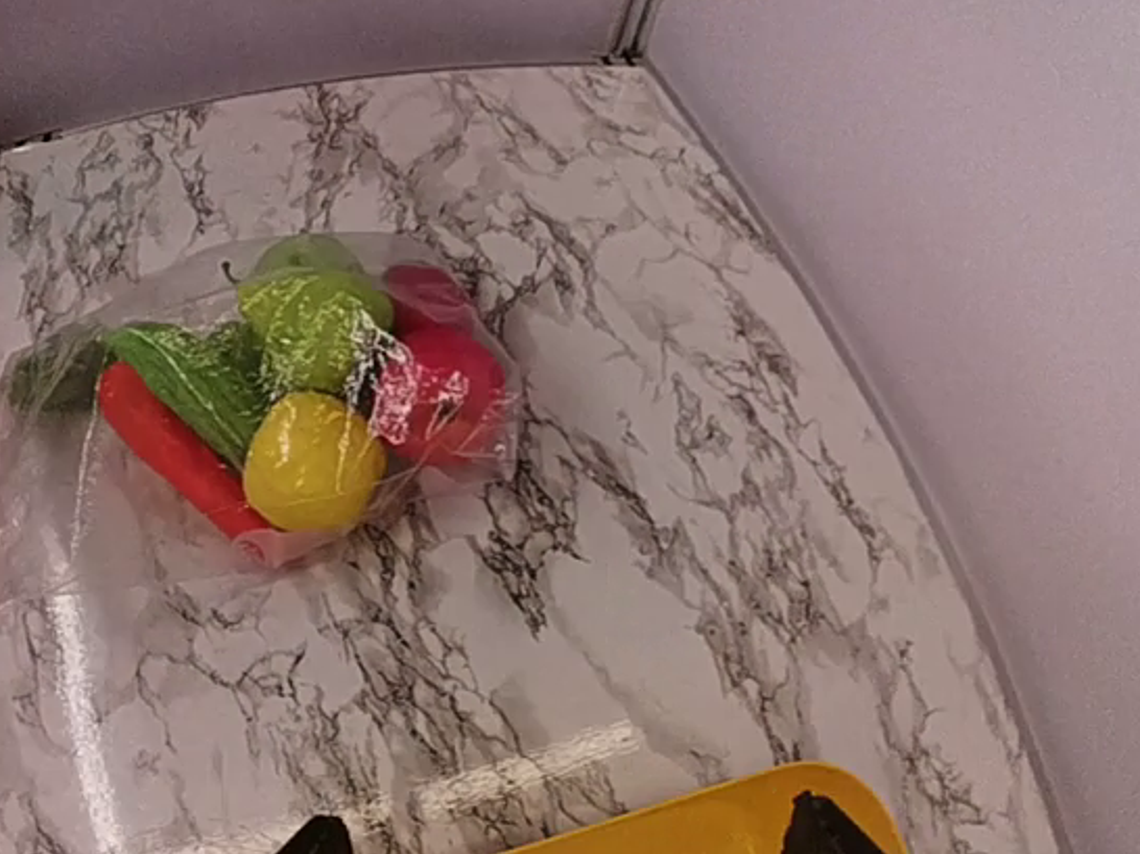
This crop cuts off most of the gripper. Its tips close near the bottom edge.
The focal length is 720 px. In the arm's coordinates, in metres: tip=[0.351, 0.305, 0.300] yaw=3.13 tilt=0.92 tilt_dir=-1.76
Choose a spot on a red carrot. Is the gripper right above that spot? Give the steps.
Red carrot: at (147, 427)
Spot straight below the gripper: (436, 816)
Offset right in the image ≈ -0.183 m
Offset up in the image ≈ 0.200 m
Image right, in the arm's axes = (cos(yaw), sin(yaw)) = (cos(3.13), sin(3.13)) = (-1.000, 0.012)
Image up, in the arm's axes = (-sin(yaw), cos(yaw)) = (-0.012, -1.000)
Move = offset right × image right + offset up × image up = -0.183 × (-1.000, 0.012) + 0.200 × (-0.012, -1.000) = (0.181, -0.202) m
Goal = tip + move = (0.351, 0.305) + (0.181, -0.202) = (0.532, 0.103) m
Length of the move = √(0.181² + (-0.202)²) = 0.271 m
Lined up (within 0.02 m)? 0.271 ≥ 0.02, so no
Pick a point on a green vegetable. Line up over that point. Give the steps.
Green vegetable: at (193, 374)
Spot straight below the gripper: (436, 816)
Offset right in the image ≈ -0.151 m
Offset up in the image ≈ 0.218 m
Image right, in the arm's axes = (cos(yaw), sin(yaw)) = (cos(3.13), sin(3.13)) = (-1.000, 0.012)
Image up, in the arm's axes = (-sin(yaw), cos(yaw)) = (-0.012, -1.000)
Move = offset right × image right + offset up × image up = -0.151 × (-1.000, 0.012) + 0.218 × (-0.012, -1.000) = (0.148, -0.220) m
Goal = tip + move = (0.351, 0.305) + (0.148, -0.220) = (0.499, 0.085) m
Length of the move = √(0.148² + (-0.220)²) = 0.265 m
Lined up already (within 0.02 m)? 0.265 ≥ 0.02, so no
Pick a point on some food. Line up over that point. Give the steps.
Food: at (314, 468)
Spot straight below the gripper: (436, 816)
Offset right in the image ≈ -0.072 m
Offset up in the image ≈ 0.163 m
Image right, in the arm's axes = (cos(yaw), sin(yaw)) = (cos(3.13), sin(3.13)) = (-1.000, 0.012)
Image up, in the arm's axes = (-sin(yaw), cos(yaw)) = (-0.012, -1.000)
Move = offset right × image right + offset up × image up = -0.072 × (-1.000, 0.012) + 0.163 × (-0.012, -1.000) = (0.070, -0.164) m
Goal = tip + move = (0.351, 0.305) + (0.070, -0.164) = (0.421, 0.141) m
Length of the move = √(0.070² + (-0.164)²) = 0.178 m
Lined up already (within 0.02 m)? 0.178 ≥ 0.02, so no
